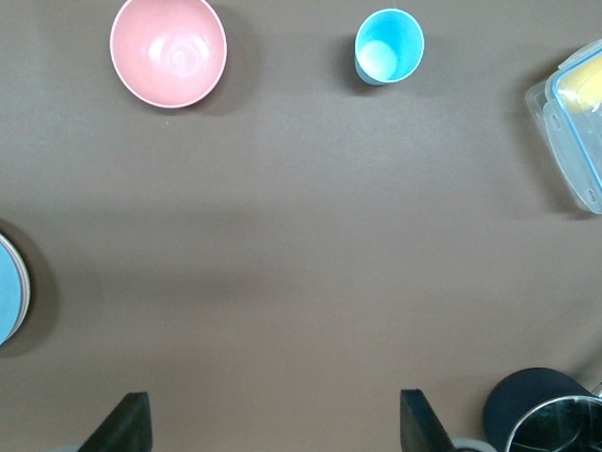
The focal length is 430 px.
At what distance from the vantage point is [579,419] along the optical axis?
0.581m

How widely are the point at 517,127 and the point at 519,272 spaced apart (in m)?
0.200

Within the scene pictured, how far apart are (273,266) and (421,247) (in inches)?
8.19

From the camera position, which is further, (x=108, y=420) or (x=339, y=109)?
(x=339, y=109)

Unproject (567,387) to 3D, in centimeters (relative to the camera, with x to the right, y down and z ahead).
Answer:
(36.2, 22.0, 55.9)

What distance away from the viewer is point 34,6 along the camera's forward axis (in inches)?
21.60

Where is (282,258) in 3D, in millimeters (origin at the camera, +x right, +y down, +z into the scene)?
(-26, 45, 591)

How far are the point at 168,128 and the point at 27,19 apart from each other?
0.220 metres

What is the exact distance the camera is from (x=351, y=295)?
0.598 m

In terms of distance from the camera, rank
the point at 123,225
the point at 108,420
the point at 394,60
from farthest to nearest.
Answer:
the point at 123,225 → the point at 394,60 → the point at 108,420

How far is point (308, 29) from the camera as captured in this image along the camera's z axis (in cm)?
55.2

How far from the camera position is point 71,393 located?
0.617 m

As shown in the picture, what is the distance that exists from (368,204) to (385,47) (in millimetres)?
202

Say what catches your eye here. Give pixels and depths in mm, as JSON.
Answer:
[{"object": "dark pot", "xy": [556, 428], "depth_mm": 592}]

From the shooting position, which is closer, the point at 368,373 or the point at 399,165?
the point at 399,165

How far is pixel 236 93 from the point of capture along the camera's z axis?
0.563 m

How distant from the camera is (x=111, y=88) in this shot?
0.562 metres

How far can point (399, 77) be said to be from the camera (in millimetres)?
512
